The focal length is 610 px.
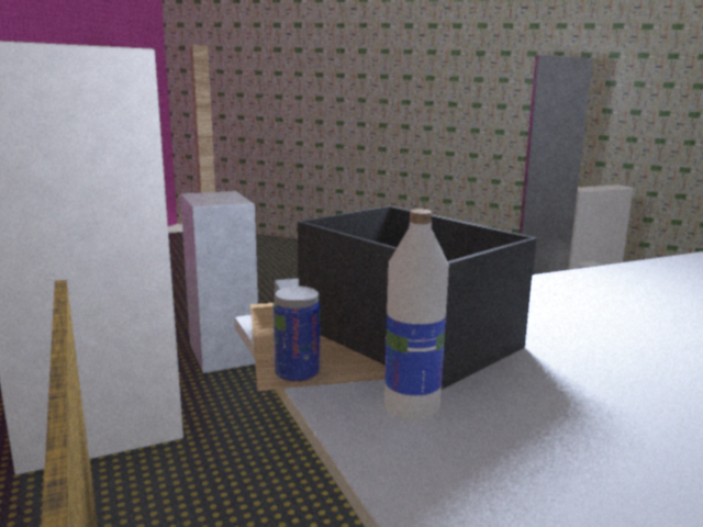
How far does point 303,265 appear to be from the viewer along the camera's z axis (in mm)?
1220

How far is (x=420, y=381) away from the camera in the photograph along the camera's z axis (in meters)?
0.900

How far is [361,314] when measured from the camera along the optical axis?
1.115 m

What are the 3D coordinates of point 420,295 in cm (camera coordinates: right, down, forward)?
(9.7, 4.6, 86.2)

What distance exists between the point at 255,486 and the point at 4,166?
1277 millimetres

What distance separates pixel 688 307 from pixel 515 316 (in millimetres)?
558

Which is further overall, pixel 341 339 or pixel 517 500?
pixel 341 339

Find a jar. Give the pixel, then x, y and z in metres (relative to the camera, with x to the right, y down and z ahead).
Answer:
(297, 333), at (-0.088, 0.113, 1.003)

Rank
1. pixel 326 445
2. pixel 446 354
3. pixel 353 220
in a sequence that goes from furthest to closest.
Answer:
pixel 353 220, pixel 446 354, pixel 326 445

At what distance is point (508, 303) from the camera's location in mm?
1089

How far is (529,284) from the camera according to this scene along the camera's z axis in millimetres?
1129

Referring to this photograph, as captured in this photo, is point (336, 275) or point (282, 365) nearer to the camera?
point (282, 365)

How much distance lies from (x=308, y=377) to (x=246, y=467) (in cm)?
131.6

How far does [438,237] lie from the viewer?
4.198ft

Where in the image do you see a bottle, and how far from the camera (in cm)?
[415, 322], 87.3 cm

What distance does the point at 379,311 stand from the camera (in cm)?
107.8

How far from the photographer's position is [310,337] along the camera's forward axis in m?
1.014

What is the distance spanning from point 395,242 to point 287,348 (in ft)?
1.505

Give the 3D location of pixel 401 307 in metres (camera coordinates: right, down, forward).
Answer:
(0.072, 0.064, 0.876)
